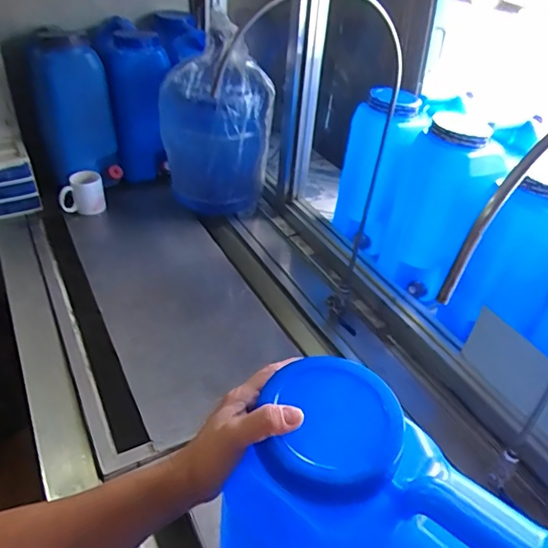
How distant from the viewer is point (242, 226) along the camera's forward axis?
1.485 metres

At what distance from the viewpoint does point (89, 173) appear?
4.497ft

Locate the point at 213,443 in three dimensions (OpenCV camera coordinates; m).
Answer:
(-0.047, 0.130, 0.383)

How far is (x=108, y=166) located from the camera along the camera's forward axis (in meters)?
1.483

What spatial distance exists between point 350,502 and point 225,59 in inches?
44.09

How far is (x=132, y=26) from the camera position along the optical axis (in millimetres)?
1391

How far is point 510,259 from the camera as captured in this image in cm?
88.7

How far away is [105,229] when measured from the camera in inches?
54.93

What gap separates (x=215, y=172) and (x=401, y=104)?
534 mm

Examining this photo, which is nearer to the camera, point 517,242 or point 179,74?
point 517,242

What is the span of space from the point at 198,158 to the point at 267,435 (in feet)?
3.599

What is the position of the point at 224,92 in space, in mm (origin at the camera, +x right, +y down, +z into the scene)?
(-128, -464, 1237)

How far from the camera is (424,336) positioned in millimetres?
1086

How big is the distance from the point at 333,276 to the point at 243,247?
1.089 feet

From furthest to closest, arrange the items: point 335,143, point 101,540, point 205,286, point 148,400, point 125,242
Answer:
point 335,143
point 125,242
point 205,286
point 148,400
point 101,540

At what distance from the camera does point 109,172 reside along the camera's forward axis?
1539 millimetres

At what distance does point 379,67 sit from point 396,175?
0.746 meters

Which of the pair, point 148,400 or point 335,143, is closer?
point 148,400

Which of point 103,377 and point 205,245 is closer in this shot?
point 103,377

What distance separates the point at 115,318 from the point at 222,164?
1.697 ft

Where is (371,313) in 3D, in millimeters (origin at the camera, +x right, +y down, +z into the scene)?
(237, 94, 1178)

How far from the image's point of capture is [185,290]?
3.768 ft

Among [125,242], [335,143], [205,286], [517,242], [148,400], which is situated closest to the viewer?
[517,242]
